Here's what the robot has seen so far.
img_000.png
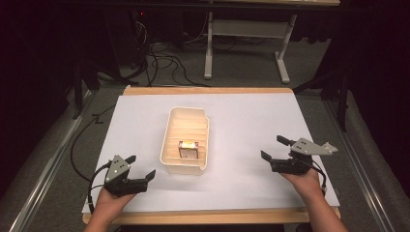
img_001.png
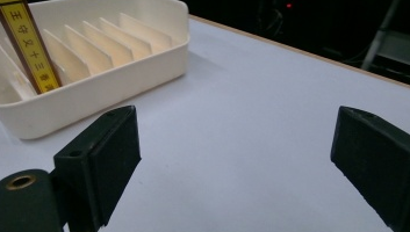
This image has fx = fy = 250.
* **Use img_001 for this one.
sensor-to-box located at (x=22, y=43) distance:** 9 inches
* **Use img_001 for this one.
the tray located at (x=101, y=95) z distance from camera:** 11 inches
